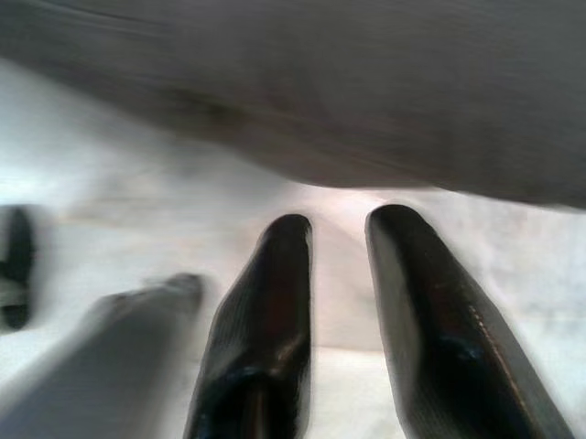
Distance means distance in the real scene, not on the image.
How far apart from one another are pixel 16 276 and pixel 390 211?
64.3cm

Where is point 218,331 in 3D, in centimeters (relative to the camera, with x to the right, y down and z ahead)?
(-1.4, 2.2, 6.7)

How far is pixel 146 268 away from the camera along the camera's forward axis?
22.95 inches

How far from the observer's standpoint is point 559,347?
0.795 metres

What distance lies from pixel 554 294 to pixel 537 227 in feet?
0.509

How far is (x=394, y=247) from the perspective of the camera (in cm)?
7.9

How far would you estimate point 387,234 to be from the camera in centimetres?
8.4

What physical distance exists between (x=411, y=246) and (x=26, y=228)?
64.4 centimetres

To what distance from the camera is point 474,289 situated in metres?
0.064

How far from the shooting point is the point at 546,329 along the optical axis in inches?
30.88

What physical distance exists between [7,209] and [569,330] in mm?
1089

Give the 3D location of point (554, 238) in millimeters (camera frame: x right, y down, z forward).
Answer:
(550, 55, 774)

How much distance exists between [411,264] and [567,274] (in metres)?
0.920

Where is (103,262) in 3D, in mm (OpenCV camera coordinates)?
(-297, 79, 574)

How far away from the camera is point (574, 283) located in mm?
791

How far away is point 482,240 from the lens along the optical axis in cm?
73.1

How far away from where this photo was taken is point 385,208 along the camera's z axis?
0.297 ft
